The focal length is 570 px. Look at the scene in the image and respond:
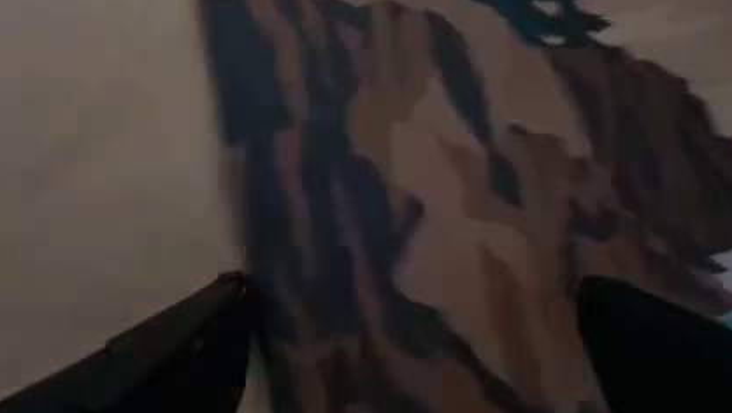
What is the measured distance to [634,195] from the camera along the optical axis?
4.56 inches

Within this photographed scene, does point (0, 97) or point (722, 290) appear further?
point (722, 290)

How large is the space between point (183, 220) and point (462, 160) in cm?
5.4

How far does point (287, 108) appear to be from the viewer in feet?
0.351

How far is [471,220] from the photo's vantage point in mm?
111

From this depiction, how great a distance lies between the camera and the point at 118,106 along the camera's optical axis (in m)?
0.099

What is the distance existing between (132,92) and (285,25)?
1.21 inches

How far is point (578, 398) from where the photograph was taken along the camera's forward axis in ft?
0.367

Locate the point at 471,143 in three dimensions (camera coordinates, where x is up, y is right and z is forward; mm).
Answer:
(13, 21, 113)

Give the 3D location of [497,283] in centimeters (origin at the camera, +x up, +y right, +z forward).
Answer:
(-1.5, 2.6, 11.1)

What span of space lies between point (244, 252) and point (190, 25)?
0.043m

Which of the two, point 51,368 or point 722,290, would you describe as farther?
point 722,290

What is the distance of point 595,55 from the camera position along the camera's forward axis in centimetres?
11.7

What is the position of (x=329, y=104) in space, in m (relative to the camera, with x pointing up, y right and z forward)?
(0.019, -0.007, 0.109)

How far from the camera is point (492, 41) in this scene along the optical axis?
114mm

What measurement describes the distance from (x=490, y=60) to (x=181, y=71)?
6.0cm

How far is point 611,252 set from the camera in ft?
0.375

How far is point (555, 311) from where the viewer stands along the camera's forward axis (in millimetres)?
112

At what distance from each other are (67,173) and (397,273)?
0.201 ft

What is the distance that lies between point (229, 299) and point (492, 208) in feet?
0.174
